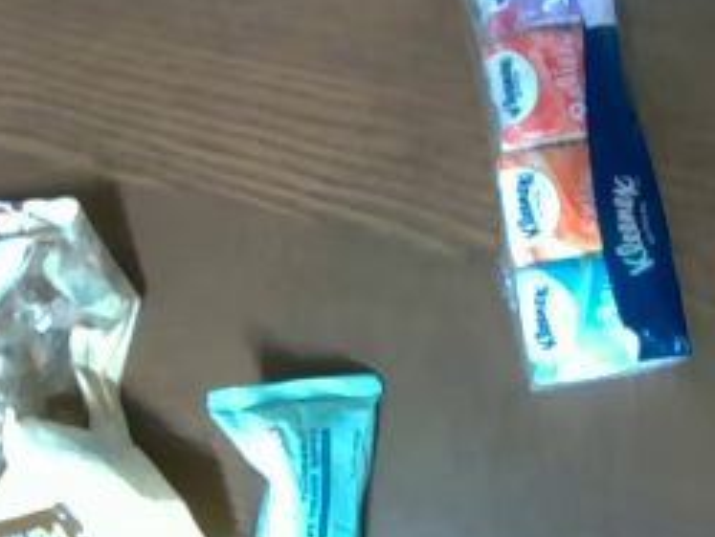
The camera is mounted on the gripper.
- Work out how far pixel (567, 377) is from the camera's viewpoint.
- about 40.4 centimetres
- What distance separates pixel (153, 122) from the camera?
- about 52.0 centimetres
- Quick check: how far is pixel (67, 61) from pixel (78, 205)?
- about 10.4 centimetres
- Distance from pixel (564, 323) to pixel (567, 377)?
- about 2.4 centimetres
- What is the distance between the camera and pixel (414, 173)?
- about 49.0 centimetres
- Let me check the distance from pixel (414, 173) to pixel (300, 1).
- about 11.9 centimetres
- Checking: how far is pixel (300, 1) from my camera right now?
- about 52.2 centimetres
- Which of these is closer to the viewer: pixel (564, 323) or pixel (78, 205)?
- pixel (564, 323)
